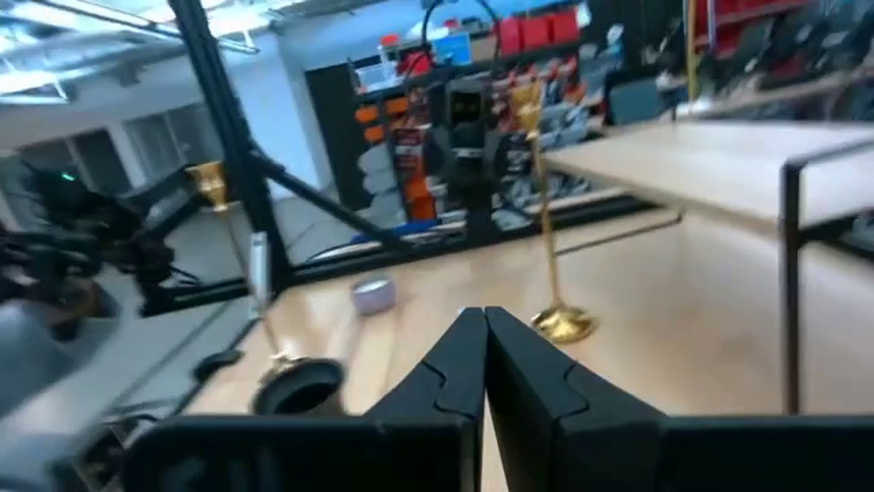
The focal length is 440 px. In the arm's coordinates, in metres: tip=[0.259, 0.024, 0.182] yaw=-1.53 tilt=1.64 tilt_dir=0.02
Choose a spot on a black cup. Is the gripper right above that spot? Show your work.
Black cup: at (302, 394)
Where the gripper would land: below the image
Offset right in the image: about -0.066 m
Offset up in the image: about 0.031 m
Image right, in the arm's axes = (cos(yaw), sin(yaw)) = (cos(-1.53), sin(-1.53)) = (0.041, -0.999)
Image up, in the arm's axes = (-sin(yaw), cos(yaw)) = (0.999, 0.041)
Move = offset right * image right + offset up * image up = -0.066 * (0.041, -0.999) + 0.031 * (0.999, 0.041) = (0.028, 0.067) m
Target = tip + move = (0.259, 0.024) + (0.028, 0.067) = (0.287, 0.091) m
Distance to move = sqrt(0.028^2 + 0.067^2) = 0.073 m
Lined up (within 0.02 m)? 0.073 >= 0.02, so no
